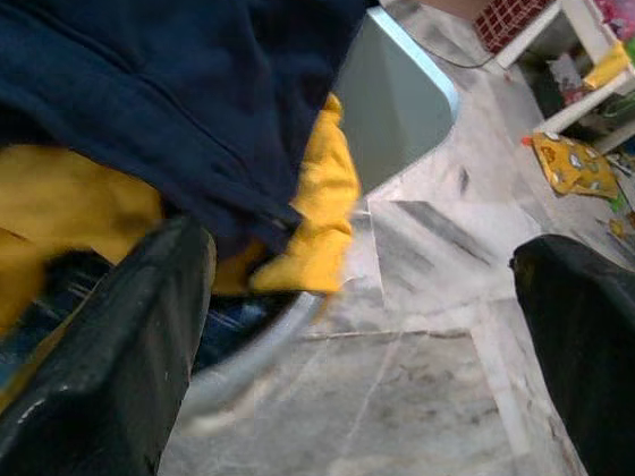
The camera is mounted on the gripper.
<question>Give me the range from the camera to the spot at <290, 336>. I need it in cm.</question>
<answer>28.4 centimetres</answer>
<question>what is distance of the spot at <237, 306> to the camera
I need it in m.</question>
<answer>0.296 metres</answer>
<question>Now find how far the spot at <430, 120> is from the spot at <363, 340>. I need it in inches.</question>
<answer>27.1 inches</answer>
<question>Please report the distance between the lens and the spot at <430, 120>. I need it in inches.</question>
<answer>15.9 inches</answer>
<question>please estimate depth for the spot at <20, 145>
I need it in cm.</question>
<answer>17.3 centimetres</answer>
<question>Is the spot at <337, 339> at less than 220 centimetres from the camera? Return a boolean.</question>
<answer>True</answer>
